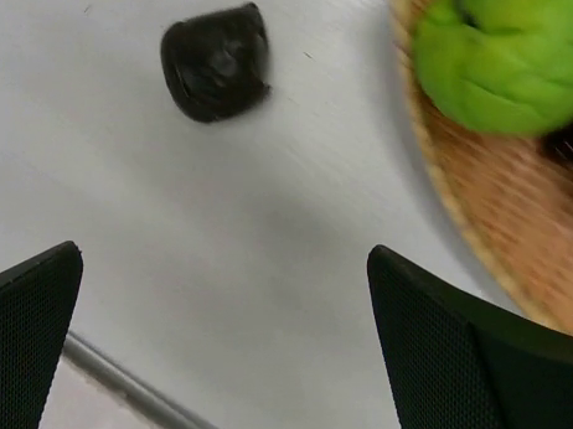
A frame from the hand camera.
So how far is point column 387, row 149 from the basket at column 504, row 216?
[A] 3.9 cm
[B] 21.2 cm
[C] 12.1 cm
[D] 6.9 cm
D
So is the basket at column 504, row 216 further from the camera than 60 cm, would you say?
[A] Yes
[B] No
B
So which is further, point column 571, row 86 or point column 387, row 149?
[A] point column 571, row 86
[B] point column 387, row 149
B
Please tell me the depth of point column 346, row 29 as seen from the camera.
[A] 13.0 cm
[B] 51.5 cm
[C] 6.6 cm
[D] 25.9 cm
D
Pick the nearer of point column 218, row 81 and point column 243, row 236.
[A] point column 218, row 81
[B] point column 243, row 236
A
Measure point column 218, row 81 to point column 346, row 29, straight line.
[A] 8.0 cm
[B] 4.0 cm
A
depth from camera for point column 92, row 96
[A] 41.1 cm
[B] 19.7 cm
[C] 28.5 cm
[D] 13.7 cm
C
how far away is point column 331, row 403 from the camera in this shot
[A] 19.5 cm
[B] 32.5 cm
B
